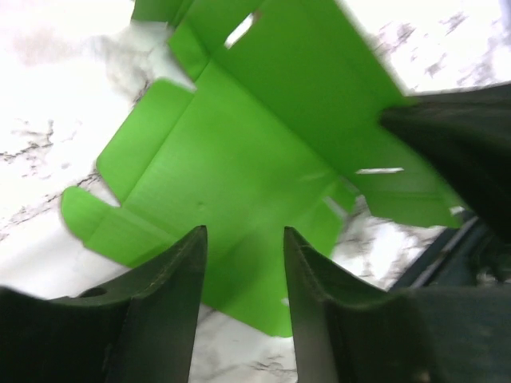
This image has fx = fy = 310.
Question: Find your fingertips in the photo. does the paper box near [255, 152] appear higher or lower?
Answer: higher

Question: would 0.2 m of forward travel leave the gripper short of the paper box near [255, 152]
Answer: no

